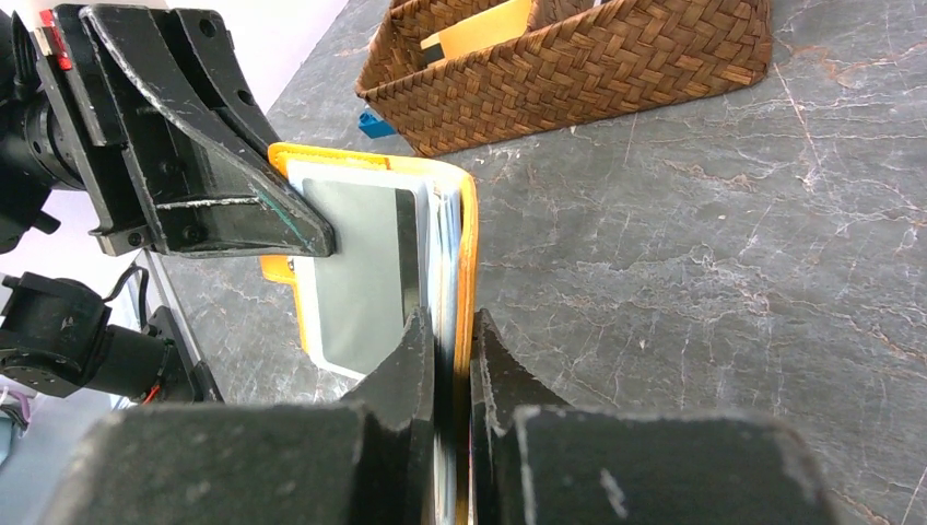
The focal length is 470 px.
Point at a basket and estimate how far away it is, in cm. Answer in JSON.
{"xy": [622, 57], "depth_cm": 25.9}
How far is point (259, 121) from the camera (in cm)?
20.4
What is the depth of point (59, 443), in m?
0.569
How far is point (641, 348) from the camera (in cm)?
23.0
